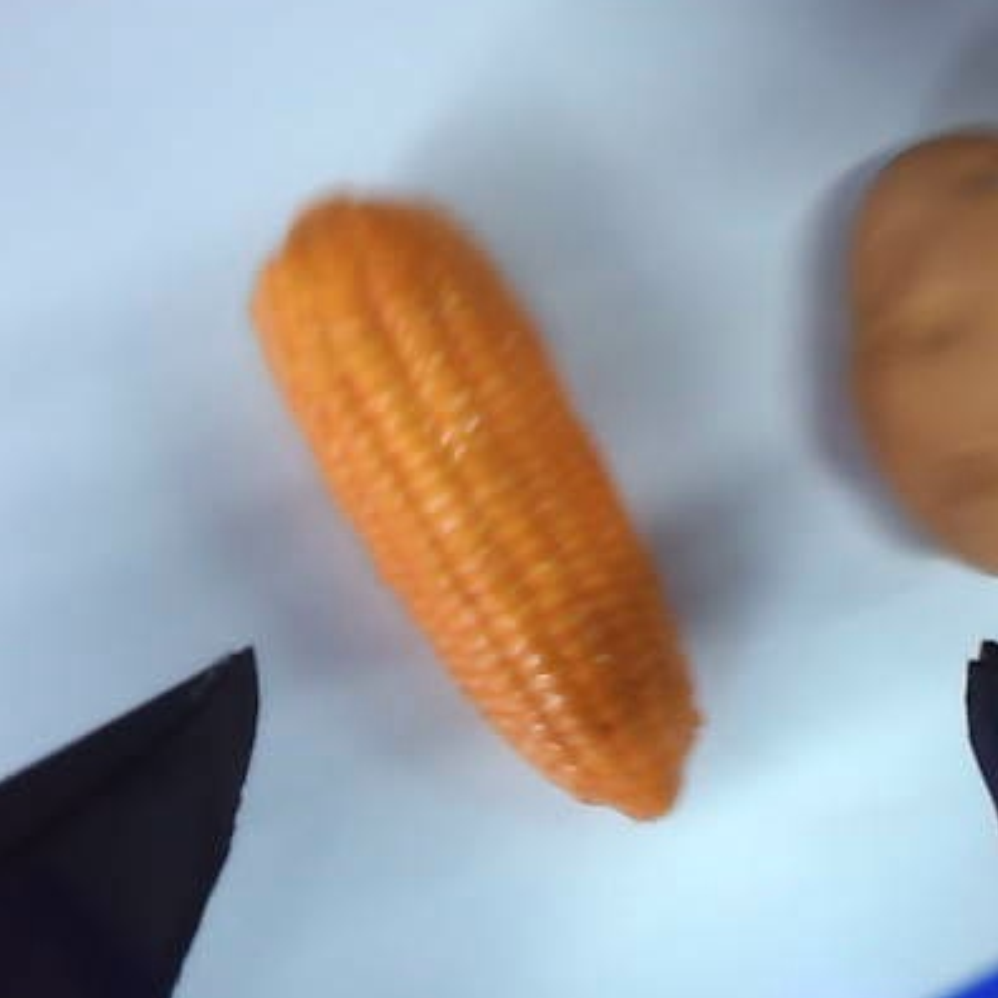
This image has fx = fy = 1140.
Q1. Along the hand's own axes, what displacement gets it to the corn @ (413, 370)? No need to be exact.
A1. Left 37 mm, up 13 mm and forward 86 mm.

